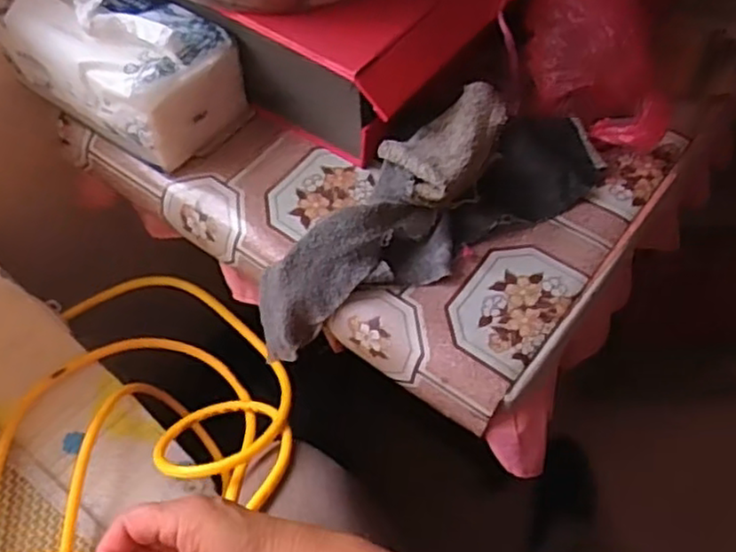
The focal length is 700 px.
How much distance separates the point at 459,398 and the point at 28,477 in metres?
0.345

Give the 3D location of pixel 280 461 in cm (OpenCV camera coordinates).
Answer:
(-6.1, 13.1, 49.5)

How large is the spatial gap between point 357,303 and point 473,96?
160 millimetres

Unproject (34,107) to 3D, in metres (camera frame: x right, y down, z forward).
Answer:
(-0.277, -0.139, 0.582)

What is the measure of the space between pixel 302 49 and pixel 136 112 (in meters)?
0.120

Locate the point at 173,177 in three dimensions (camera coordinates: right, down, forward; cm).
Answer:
(-14.0, -7.1, 50.4)

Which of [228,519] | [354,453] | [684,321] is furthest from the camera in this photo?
[684,321]

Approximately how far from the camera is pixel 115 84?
0.463 meters

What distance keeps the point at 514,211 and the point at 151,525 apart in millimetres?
291

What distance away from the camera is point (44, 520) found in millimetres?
534

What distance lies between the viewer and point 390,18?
47.1 cm

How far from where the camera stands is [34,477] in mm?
539

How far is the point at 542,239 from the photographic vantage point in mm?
468

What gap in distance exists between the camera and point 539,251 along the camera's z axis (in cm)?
46.3

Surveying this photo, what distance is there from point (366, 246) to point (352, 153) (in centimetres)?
9.9

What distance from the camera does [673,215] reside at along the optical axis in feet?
1.732

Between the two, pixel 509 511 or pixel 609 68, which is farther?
pixel 509 511

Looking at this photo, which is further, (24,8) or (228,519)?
(24,8)

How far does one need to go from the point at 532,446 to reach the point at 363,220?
0.174 metres

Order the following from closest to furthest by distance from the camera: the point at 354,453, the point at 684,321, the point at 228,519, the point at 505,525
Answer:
the point at 228,519 → the point at 505,525 → the point at 354,453 → the point at 684,321

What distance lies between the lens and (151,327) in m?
0.908

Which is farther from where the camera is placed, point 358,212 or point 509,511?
point 509,511

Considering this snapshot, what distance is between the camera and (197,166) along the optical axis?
50.9 cm
